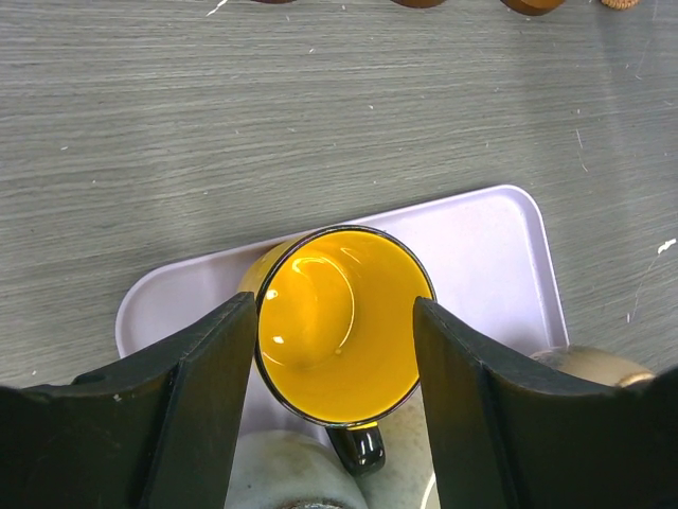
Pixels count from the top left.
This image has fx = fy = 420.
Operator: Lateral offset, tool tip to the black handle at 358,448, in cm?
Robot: 1.2 cm right
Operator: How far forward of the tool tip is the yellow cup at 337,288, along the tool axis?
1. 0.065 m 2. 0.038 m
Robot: 1
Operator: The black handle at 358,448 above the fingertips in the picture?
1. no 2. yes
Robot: 1
